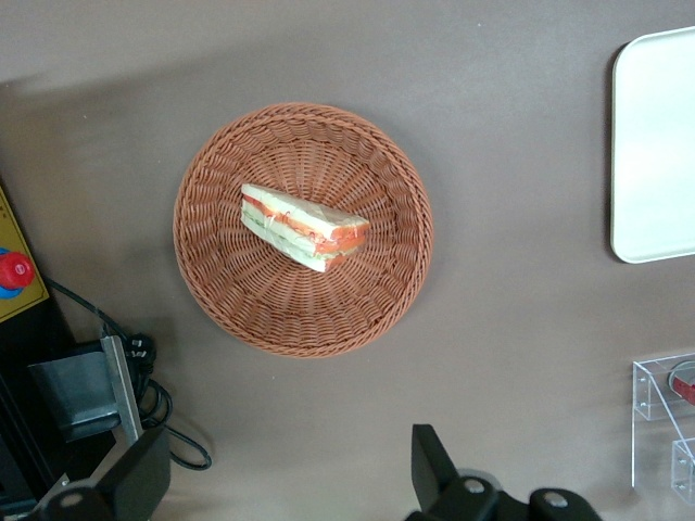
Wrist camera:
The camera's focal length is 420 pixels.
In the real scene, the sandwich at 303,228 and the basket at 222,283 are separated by fifteen centimetres, point to point.
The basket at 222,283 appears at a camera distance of fifty-two centimetres.
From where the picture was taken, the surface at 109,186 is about fifty-one centimetres away.
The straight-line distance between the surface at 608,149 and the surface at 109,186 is sixty-one centimetres.
